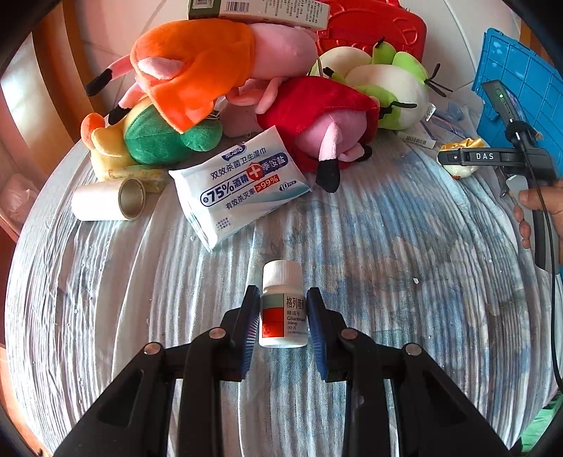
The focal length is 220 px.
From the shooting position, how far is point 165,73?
0.09 meters

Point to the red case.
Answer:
[383,25]

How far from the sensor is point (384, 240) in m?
0.16

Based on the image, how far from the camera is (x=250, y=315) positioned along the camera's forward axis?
0.09 m

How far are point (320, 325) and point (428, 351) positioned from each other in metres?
0.11

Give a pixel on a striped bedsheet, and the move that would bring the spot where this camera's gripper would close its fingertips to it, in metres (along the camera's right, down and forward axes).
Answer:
[387,264], offset (0.081, -0.015, 0.023)

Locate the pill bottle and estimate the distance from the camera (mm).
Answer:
(282,309), 109 mm

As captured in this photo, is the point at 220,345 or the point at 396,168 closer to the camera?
the point at 220,345

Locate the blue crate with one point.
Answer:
(520,81)

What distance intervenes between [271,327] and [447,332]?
13.9 cm

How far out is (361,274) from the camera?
0.492 feet

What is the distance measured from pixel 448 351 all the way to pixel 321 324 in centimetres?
12.6

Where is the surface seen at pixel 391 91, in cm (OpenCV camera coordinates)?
(11.8, -15.9, 17.4)

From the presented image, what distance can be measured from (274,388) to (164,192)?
19.4 cm

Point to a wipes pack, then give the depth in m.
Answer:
(236,186), 0.148 m

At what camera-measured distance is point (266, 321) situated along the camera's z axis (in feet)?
0.35

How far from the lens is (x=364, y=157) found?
0.678 ft

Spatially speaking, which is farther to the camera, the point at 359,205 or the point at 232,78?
the point at 359,205

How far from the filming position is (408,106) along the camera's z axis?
16.9cm

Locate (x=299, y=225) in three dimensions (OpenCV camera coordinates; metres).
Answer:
(0.014, -0.011, 0.172)

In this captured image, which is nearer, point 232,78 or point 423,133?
point 232,78

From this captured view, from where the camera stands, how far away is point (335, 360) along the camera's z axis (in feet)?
0.22

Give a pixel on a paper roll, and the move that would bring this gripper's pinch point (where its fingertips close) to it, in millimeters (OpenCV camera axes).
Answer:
(107, 199), offset (-160, -71, 19)
